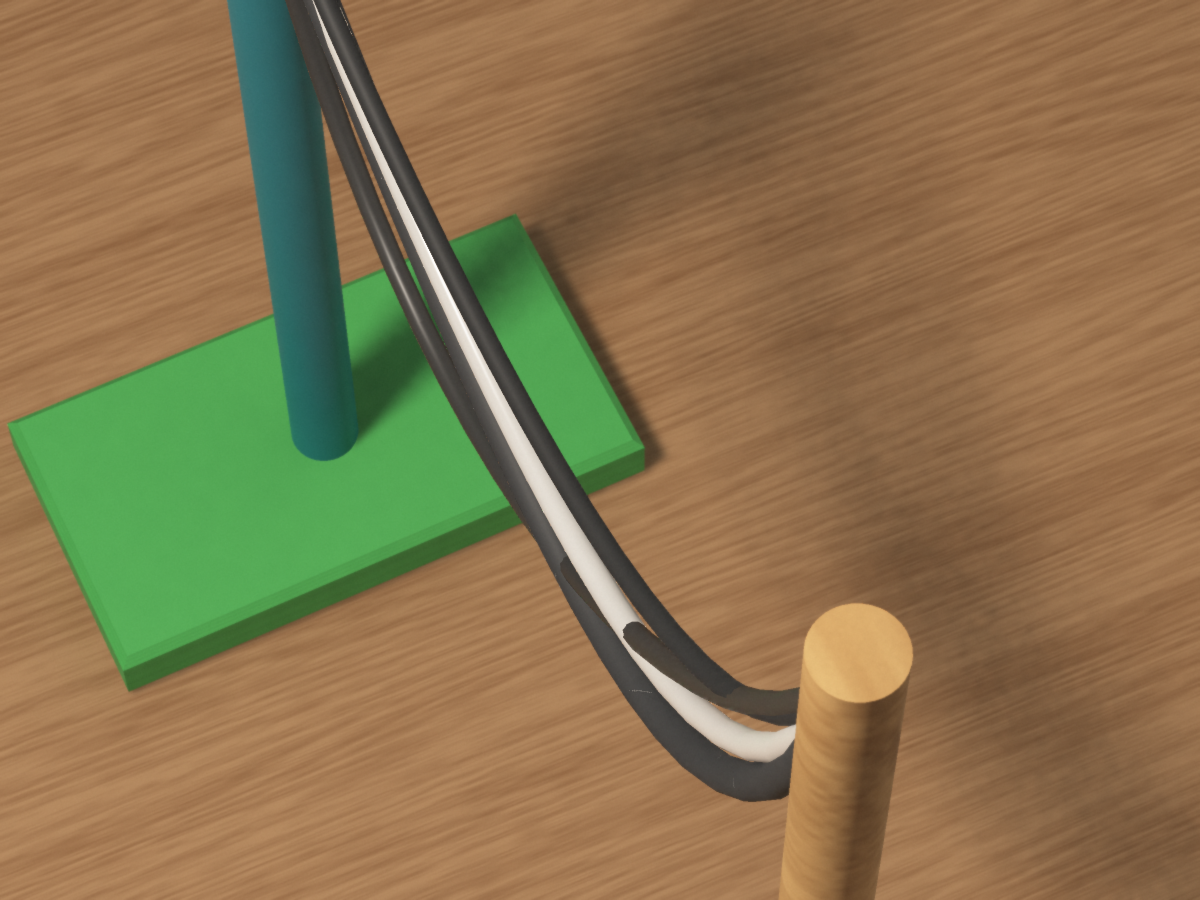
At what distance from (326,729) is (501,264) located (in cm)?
11.5

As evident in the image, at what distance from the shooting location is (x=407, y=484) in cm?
89.6

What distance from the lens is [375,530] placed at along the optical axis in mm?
891

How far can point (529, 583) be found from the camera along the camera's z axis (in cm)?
90.1

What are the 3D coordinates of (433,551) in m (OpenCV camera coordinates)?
(-0.037, 0.022, 0.898)

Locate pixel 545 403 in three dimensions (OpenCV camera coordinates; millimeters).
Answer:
(-12, -10, 905)

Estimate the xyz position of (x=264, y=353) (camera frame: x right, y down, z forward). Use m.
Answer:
(-0.075, -0.022, 0.911)

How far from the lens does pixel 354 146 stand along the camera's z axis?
0.734m

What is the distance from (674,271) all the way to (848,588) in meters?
0.089

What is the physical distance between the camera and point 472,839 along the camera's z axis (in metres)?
0.873

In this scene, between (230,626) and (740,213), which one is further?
(740,213)

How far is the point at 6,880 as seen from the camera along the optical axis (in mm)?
869

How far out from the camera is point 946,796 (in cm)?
87.7

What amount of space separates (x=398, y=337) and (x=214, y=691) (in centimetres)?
9.0

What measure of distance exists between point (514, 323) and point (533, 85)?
0.075 meters

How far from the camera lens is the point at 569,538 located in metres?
0.681

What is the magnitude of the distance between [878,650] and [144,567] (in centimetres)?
37.8

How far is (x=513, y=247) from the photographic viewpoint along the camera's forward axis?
3.031 ft

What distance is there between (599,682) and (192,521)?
0.315 ft
